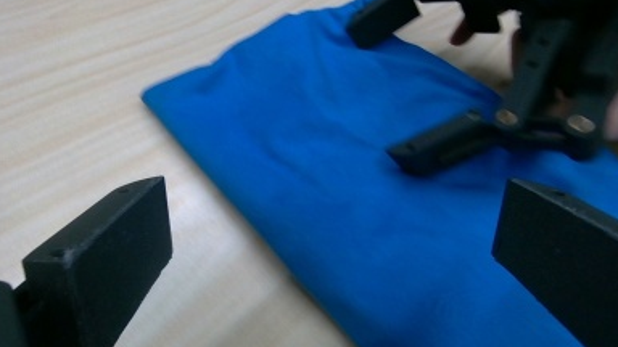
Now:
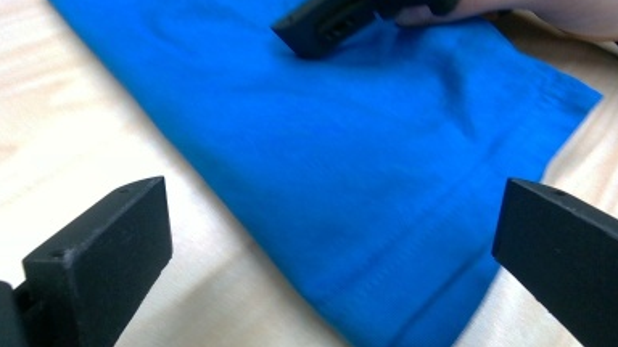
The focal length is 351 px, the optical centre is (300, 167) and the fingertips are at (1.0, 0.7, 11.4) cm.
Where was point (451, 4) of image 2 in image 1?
[590, 152]
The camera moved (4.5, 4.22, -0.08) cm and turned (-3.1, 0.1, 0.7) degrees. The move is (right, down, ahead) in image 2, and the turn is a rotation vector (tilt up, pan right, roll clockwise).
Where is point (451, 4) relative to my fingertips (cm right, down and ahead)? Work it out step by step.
Match in image 1: (590, 152)
Lens distortion: small
Corrected for the turn = (590, 152) rotated by (3.1, -0.1, -0.7) degrees = (590, 129)
Parallax in x = 590 − 451 = 139 px
Pixels from centre = 590 − 300 = 290 px
Depth = (focal length × move right − pixels from centre × move ahead) / parallax = (351 × 4.5 − 290 × (-0.08)) / 139 = (1579.5 − (-23.2)) / 139 = 1602.7 / 139 = 11.5 cm
Right of the camera = (x − centre x) × depth / focal length = (451 − 300) × 11.5 / 351 = 4.9 cm
Down from the camera = (y − centre y) × depth / focal length = (4 − 167) × 11.5 / 351 = -5.3 cm
Offset = (right, down, depth) − fingertips = (4.9, -5.3, 11.5) − (1.0, 0.7, 11.4) = (3.9, -6.0, 0.1) cm
If I closed now, would that point be between the fingertips? no
